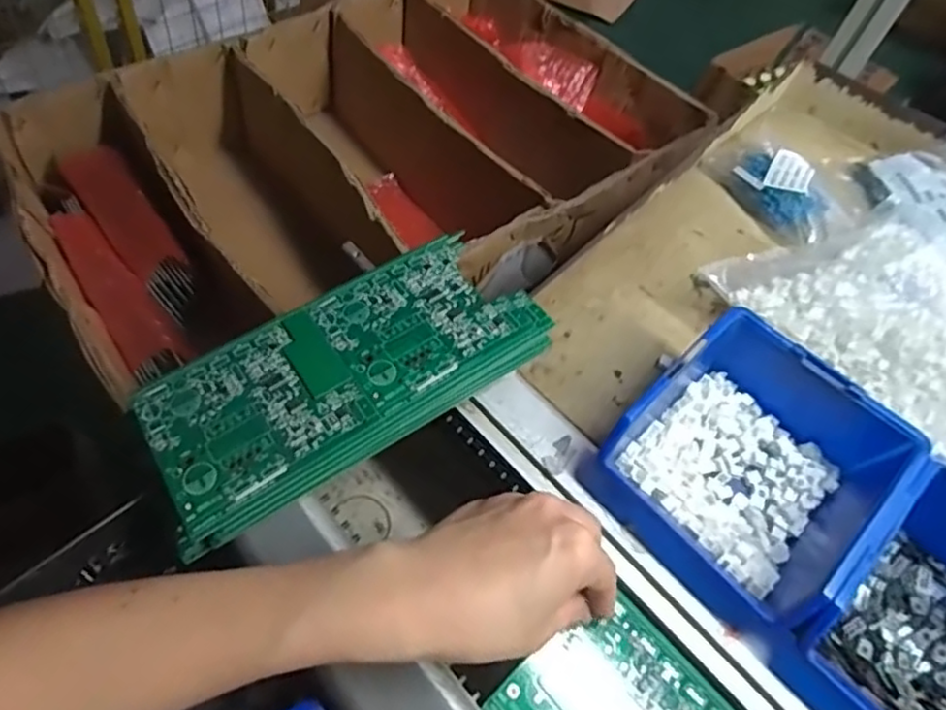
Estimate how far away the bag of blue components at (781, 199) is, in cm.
51.6
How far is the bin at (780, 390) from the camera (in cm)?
36.2
